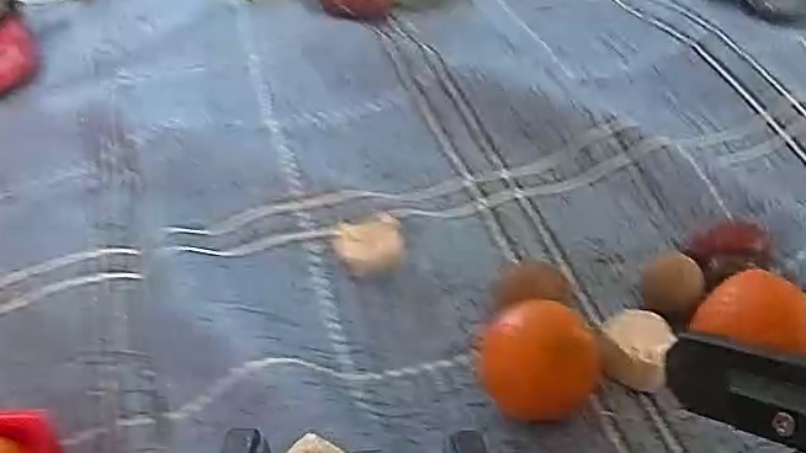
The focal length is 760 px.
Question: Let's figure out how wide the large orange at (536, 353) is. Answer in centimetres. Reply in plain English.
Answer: The large orange at (536, 353) is roughly 3.5 centimetres across.

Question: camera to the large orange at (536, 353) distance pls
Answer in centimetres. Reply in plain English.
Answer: The range from the camera to the large orange at (536, 353) is 20.2 centimetres.

